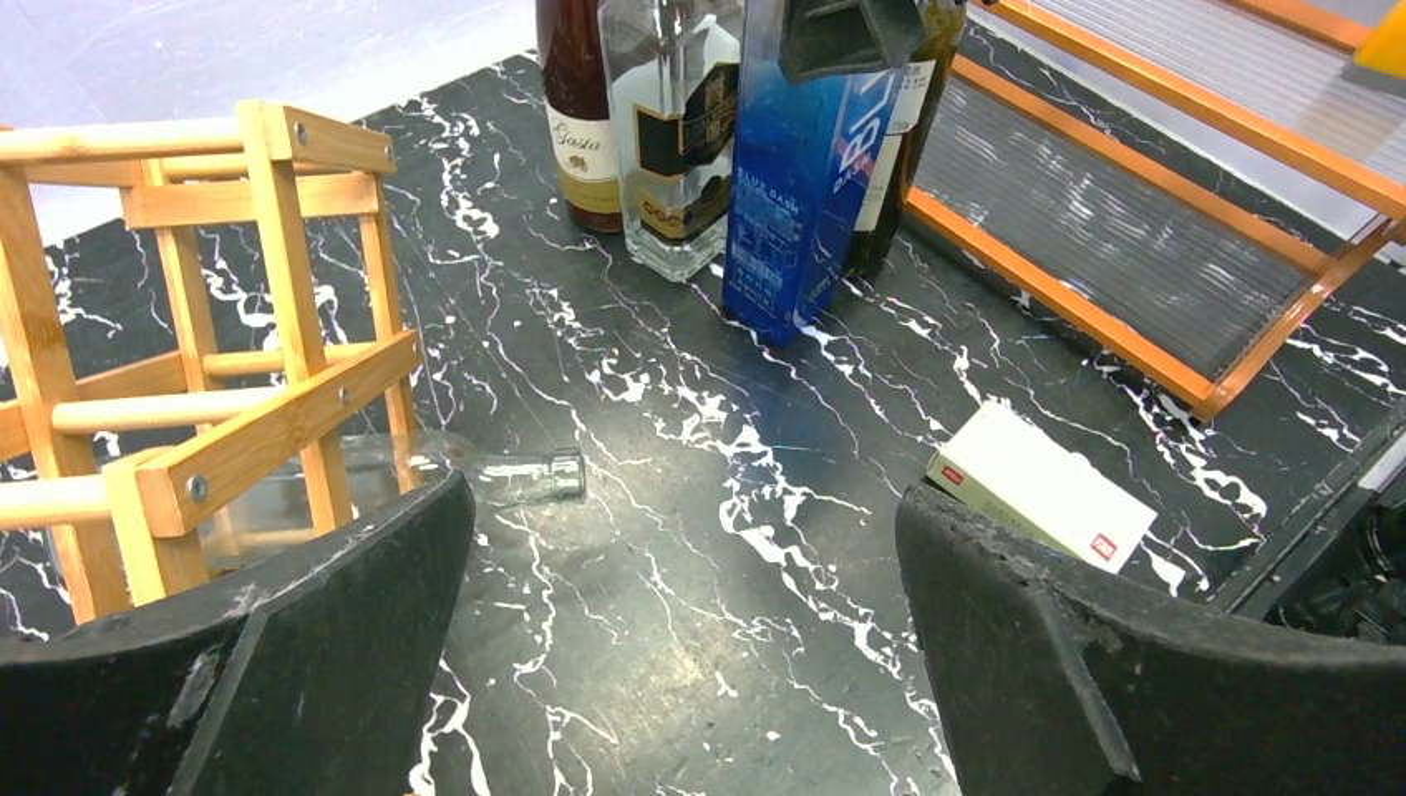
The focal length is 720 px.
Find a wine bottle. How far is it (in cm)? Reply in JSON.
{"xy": [569, 32], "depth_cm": 42.2}
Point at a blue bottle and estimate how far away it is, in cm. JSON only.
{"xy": [813, 120], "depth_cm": 34.4}
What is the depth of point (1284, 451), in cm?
46.0
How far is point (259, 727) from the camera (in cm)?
7.7
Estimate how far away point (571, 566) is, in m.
0.418
